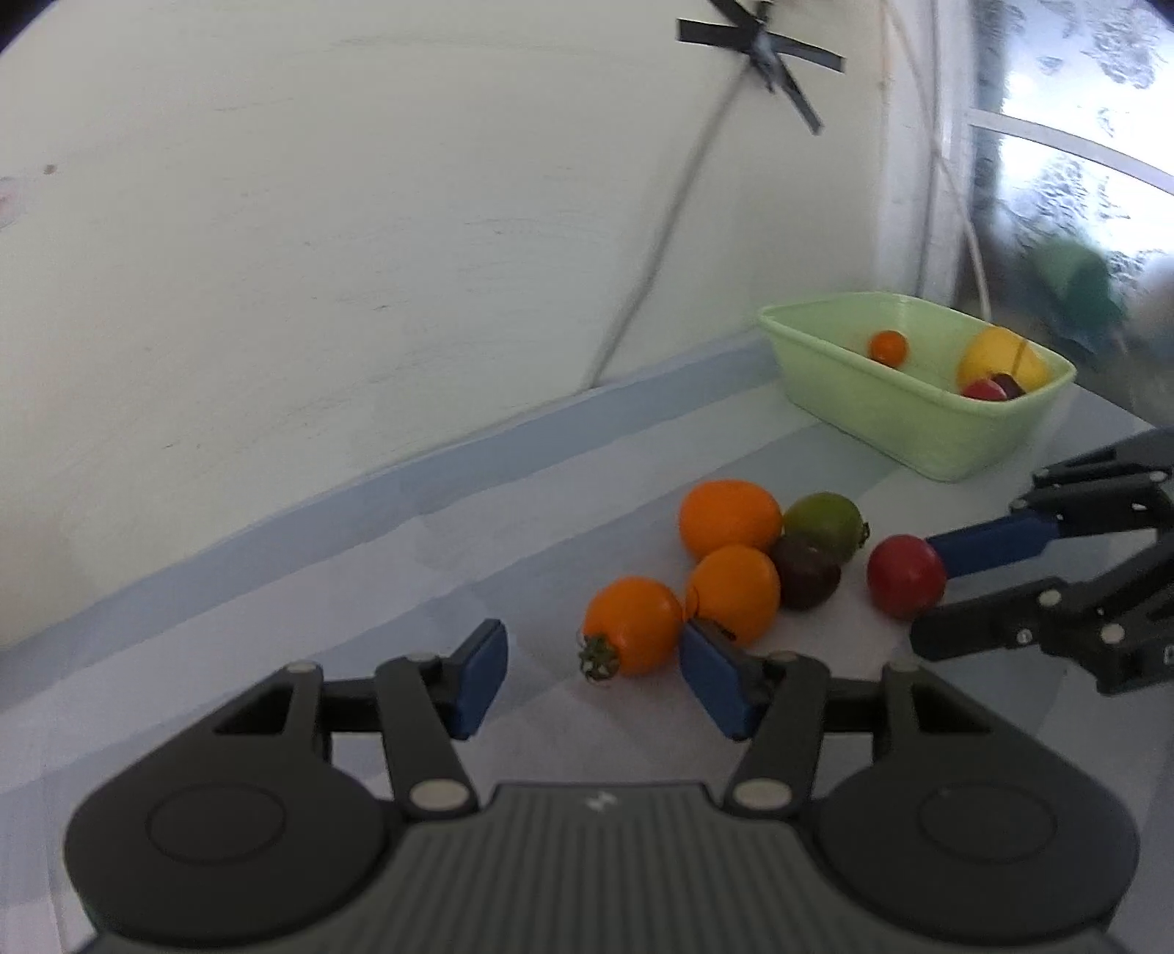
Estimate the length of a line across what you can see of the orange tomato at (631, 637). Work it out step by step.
Actual size ≈ 2.8 cm
Edge pixels: (631, 577), (631, 675)
Apparent size = 675 − 577 = 98 px
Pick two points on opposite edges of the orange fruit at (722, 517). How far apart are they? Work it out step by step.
Actual size ≈ 3.7 cm
Edge pixels: (678, 524), (779, 510)
Apparent size = √((779 − 678)² + (524 − 510)²) = 102 px
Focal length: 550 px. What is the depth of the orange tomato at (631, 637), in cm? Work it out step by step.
Distance = focal length × actual size / apparent size = 550 × 2.8 / 98 = 15.7 cm
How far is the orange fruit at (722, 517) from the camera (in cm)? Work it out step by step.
Distance = focal length × actual size / apparent size = 550 × 3.7 / 102 = 20.0 cm
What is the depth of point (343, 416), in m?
0.27
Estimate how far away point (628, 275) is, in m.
0.35
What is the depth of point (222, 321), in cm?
20.5
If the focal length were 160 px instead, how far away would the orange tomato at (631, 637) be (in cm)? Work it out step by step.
Distance = focal length × actual size / apparent size = 160 × 2.8 / 98 = 4.6 cm
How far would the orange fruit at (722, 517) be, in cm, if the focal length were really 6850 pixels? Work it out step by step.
Distance = focal length × actual size / apparent size = 6850 × 3.7 / 102 = 248.5 cm
